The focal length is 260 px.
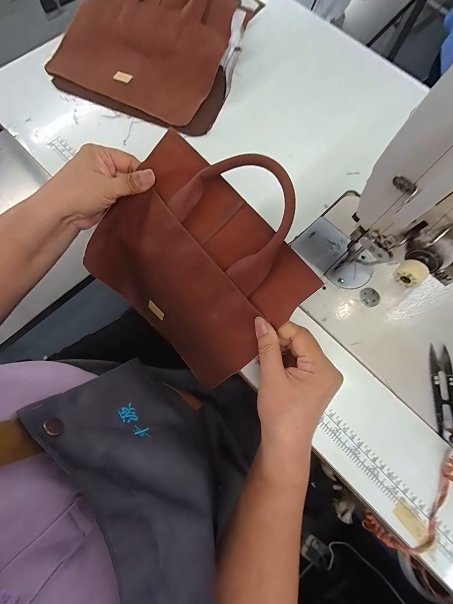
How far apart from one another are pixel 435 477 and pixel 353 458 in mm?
82

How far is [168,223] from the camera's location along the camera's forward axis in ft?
0.958

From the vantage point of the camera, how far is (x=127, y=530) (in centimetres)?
14.8

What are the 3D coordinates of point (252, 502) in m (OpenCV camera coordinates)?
(0.024, 0.188, 0.231)

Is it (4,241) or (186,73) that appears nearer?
(4,241)

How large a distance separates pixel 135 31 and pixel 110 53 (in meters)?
0.051

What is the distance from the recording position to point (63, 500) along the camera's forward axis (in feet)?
0.528

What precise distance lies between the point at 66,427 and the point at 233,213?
24.9 cm

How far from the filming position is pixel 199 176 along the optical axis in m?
0.277

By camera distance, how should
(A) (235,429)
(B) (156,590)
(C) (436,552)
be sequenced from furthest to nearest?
(A) (235,429) → (C) (436,552) → (B) (156,590)

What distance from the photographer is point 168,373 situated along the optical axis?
1.220 ft

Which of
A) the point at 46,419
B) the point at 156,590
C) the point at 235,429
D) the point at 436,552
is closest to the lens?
the point at 156,590

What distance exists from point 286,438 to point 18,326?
59.2 centimetres

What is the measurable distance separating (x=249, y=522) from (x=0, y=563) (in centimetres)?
18.7

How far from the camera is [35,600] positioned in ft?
0.408

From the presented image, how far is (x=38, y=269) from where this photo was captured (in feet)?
0.981

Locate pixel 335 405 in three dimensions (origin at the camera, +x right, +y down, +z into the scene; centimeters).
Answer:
(12.0, 11.5, 28.2)

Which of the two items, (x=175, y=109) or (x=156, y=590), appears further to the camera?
(x=175, y=109)

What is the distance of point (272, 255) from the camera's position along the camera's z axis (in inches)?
10.25

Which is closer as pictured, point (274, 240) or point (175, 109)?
point (274, 240)

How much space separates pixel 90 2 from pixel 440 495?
2.589 ft

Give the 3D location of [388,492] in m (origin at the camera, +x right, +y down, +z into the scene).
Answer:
(0.166, 0.197, 0.260)

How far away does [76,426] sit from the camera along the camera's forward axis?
19.7 centimetres
